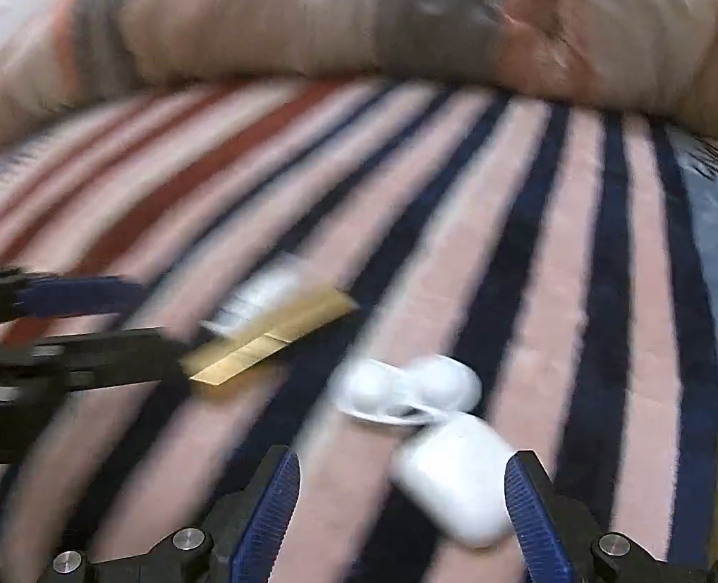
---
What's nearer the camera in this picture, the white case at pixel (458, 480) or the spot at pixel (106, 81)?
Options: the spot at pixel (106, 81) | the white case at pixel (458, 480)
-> the white case at pixel (458, 480)
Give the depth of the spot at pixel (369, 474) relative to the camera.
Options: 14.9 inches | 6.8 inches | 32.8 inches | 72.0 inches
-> 6.8 inches
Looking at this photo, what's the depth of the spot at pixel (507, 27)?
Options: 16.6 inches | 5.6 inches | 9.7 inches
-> 16.6 inches
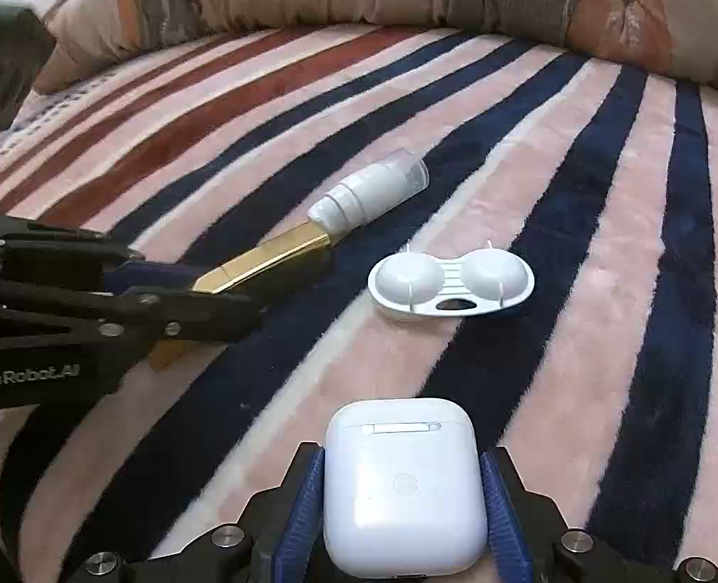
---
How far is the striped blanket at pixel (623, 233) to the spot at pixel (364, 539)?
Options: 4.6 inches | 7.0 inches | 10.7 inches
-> 7.0 inches
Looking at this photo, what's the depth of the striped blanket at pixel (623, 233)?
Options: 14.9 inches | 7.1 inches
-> 7.1 inches
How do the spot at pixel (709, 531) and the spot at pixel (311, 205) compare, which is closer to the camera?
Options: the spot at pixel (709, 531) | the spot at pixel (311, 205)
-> the spot at pixel (709, 531)
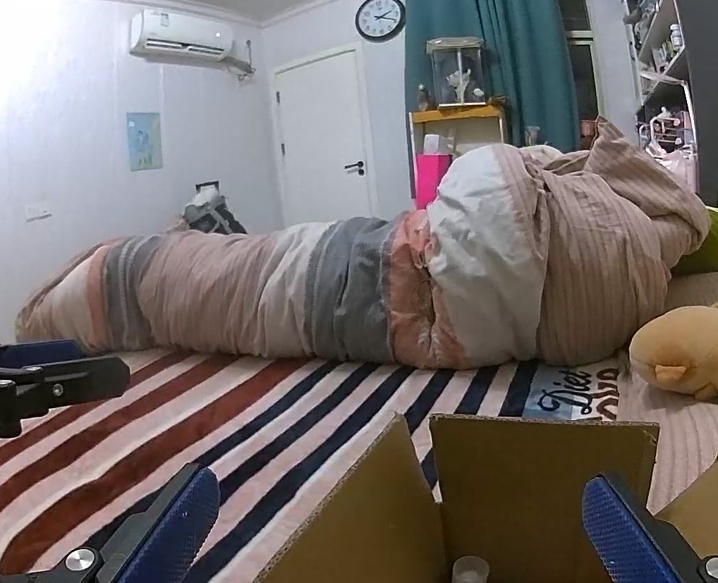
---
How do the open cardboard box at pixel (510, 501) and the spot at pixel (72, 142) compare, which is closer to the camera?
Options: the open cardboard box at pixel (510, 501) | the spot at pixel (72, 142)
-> the open cardboard box at pixel (510, 501)
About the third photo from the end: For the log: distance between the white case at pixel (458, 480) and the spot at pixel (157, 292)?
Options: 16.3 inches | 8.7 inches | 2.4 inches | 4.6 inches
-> 8.7 inches
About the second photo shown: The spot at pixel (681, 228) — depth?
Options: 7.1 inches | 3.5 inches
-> 7.1 inches
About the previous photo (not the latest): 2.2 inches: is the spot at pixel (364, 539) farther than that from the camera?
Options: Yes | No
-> Yes
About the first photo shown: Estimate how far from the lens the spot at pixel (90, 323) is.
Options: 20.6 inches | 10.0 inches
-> 10.0 inches
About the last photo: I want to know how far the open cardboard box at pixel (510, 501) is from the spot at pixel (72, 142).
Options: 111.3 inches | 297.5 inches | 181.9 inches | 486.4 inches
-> 111.3 inches
